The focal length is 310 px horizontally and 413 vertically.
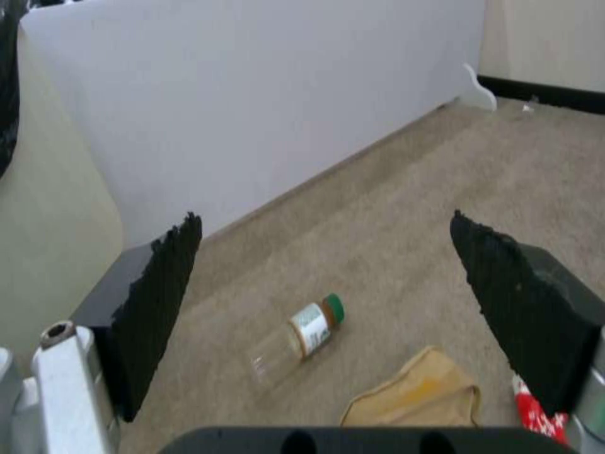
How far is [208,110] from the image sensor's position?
0.65 m

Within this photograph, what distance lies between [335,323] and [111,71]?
0.51 m

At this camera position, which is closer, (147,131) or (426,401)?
(426,401)

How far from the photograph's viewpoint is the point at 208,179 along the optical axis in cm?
70.3

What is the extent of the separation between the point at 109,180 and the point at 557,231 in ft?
2.95

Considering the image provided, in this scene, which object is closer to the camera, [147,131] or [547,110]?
[147,131]

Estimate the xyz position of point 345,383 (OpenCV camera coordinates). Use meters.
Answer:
(0.065, 0.178, 0.460)

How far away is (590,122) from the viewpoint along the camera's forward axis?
2.928ft

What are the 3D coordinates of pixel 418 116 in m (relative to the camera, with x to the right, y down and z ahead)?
(0.397, -0.283, 1.043)

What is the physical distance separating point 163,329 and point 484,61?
4.481 feet

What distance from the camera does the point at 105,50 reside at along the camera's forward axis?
1.726 ft

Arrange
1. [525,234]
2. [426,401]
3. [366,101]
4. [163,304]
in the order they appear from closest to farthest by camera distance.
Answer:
[163,304]
[426,401]
[525,234]
[366,101]

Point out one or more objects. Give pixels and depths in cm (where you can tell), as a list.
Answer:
- clear bottle (296,343)
- paper bag (416,398): 36.0 cm

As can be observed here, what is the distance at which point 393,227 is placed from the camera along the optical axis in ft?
2.27

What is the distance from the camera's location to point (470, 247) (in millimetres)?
108

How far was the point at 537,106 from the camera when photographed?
1.02 meters

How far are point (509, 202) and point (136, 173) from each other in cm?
82.0

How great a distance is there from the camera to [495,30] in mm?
1081
